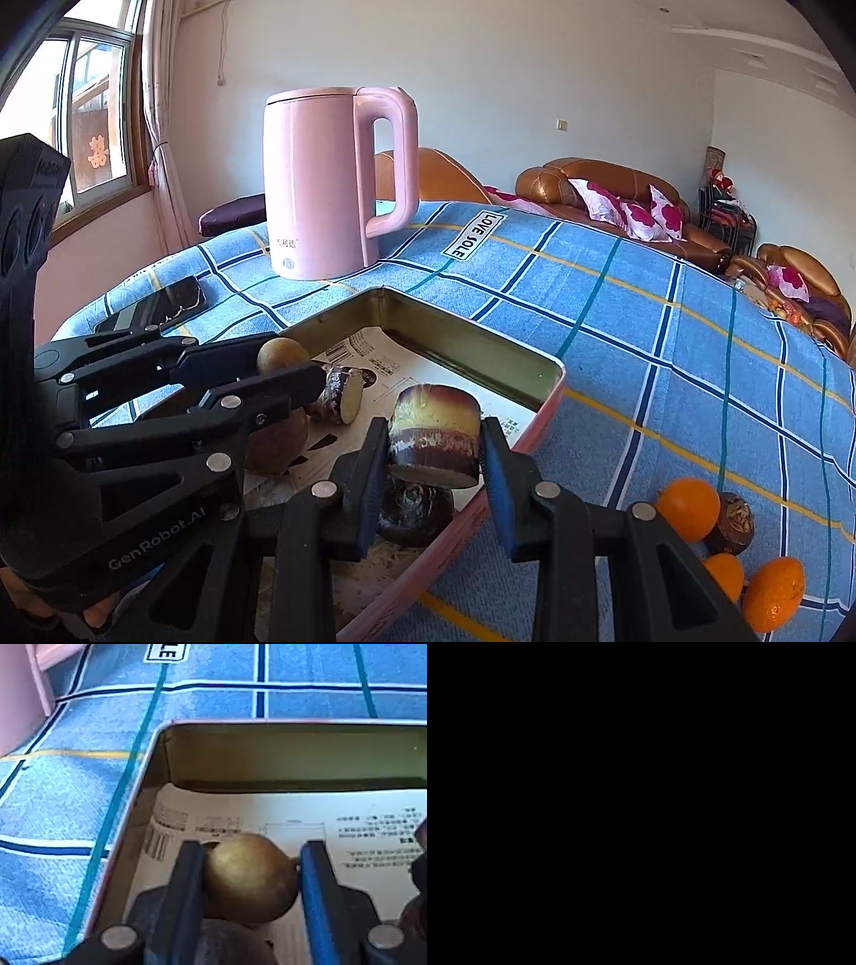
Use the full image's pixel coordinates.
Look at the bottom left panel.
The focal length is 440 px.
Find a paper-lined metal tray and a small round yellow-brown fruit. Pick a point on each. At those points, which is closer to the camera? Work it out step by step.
Paper-lined metal tray: at (307, 748), depth ≈ 22.0 cm
Small round yellow-brown fruit: at (250, 879), depth ≈ 10.5 cm
Comparison: 10.5 < 22.0
Closer: small round yellow-brown fruit
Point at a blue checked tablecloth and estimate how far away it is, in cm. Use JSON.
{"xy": [336, 655], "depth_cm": 34.5}
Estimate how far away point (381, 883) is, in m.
0.184
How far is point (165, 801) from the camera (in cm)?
22.1
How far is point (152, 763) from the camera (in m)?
0.194
